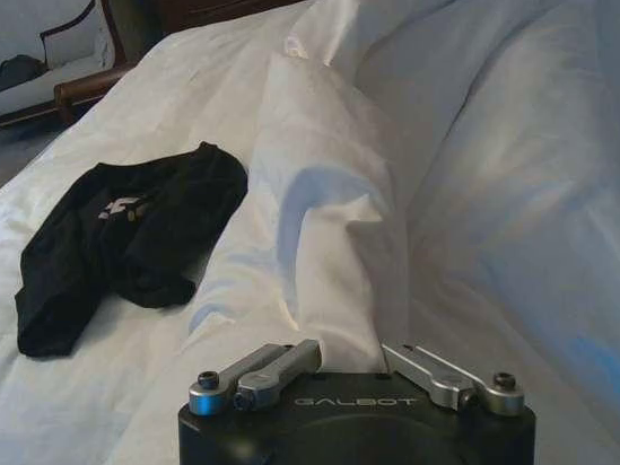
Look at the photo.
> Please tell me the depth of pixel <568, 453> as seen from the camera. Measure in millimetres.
234
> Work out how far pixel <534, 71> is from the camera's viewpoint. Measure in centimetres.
45.6
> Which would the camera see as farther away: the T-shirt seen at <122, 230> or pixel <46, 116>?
pixel <46, 116>
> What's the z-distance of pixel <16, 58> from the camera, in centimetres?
361.9
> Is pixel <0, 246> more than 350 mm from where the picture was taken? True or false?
true
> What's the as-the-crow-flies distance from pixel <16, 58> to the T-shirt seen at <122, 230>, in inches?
157.8
